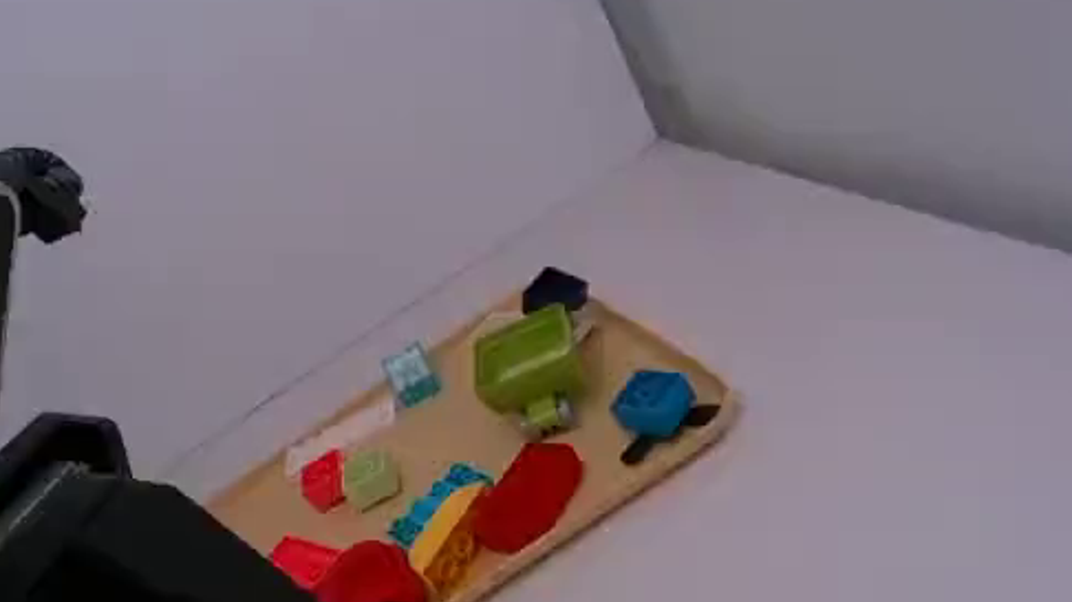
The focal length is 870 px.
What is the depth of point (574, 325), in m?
0.578
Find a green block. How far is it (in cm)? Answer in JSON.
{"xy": [367, 473], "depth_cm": 56.5}
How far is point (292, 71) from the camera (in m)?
0.700
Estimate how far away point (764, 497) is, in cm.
40.7
